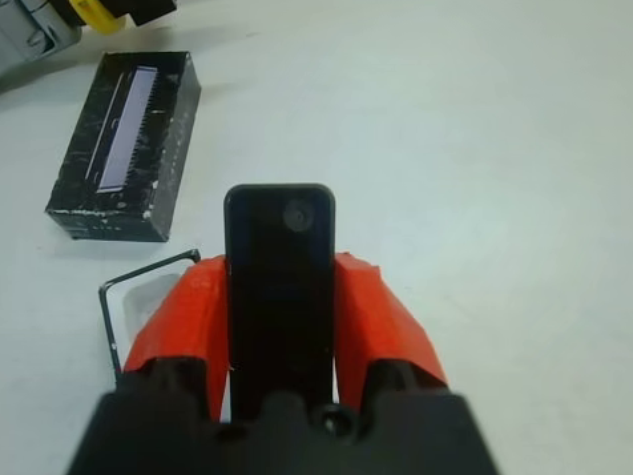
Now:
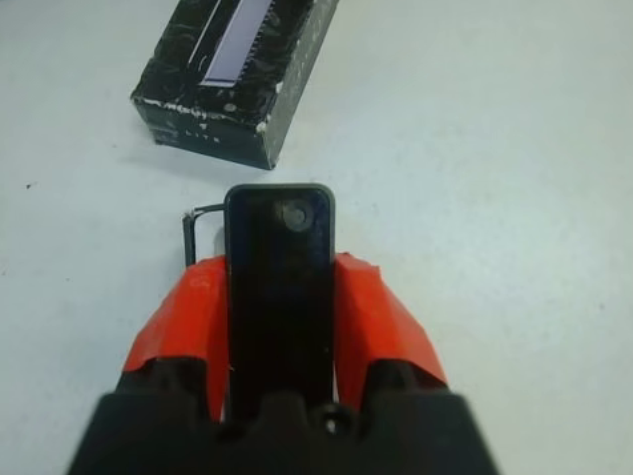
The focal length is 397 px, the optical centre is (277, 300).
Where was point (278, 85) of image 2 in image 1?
[154, 183]
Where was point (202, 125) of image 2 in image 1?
[104, 221]
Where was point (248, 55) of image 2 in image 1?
[129, 166]
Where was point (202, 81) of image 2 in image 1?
[98, 190]
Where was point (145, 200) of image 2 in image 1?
[70, 284]
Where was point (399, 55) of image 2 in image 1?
[246, 143]
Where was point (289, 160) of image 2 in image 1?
[178, 232]
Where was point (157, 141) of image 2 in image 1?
[74, 238]
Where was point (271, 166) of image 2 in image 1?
[166, 239]
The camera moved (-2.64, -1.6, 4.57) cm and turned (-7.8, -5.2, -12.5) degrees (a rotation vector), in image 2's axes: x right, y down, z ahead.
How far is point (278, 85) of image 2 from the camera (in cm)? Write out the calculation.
Match in image 1: (154, 183)
Lens distortion: small
Without the rotation = (154, 183) rotated by (7.8, 5.2, 12.5) degrees = (222, 104)
Parallax in x = 222 − 278 = -56 px
Pixels from centre = 222 − 277 = -55 px
Depth = (focal length × move right − pixels from centre × move ahead) / parallax = (397 × (-2.64) − (-55) × 4.57) / (-56) = (-1048.08 − (-251.35)) / (-56) = -796.73 / (-56) = 14.2 cm
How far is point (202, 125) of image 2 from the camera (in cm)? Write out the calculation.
Match in image 1: (104, 221)
Lens distortion: small
Without the rotation = (104, 221) rotated by (7.8, 5.2, 12.5) degrees = (166, 134)
Parallax in x = 166 − 202 = -36 px
Pixels from centre = 166 − 277 = -111 px
Depth = (focal length × move right − pixels from centre × move ahead) / parallax = (397 × (-2.64) − (-111) × 4.57) / (-36) = (-1048.08 − (-507.27)) / (-36) = -540.81 / (-36) = 15.0 cm
